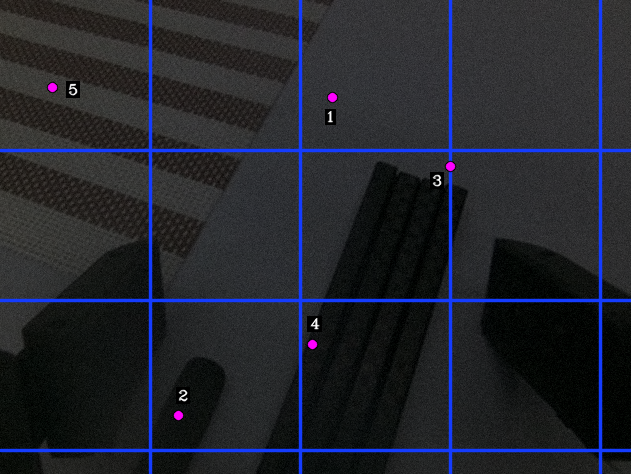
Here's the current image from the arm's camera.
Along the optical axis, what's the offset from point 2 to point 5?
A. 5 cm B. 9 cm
A
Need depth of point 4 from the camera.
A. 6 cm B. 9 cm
B
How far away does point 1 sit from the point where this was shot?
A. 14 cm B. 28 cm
A
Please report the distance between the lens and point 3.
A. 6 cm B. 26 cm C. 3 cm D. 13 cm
D
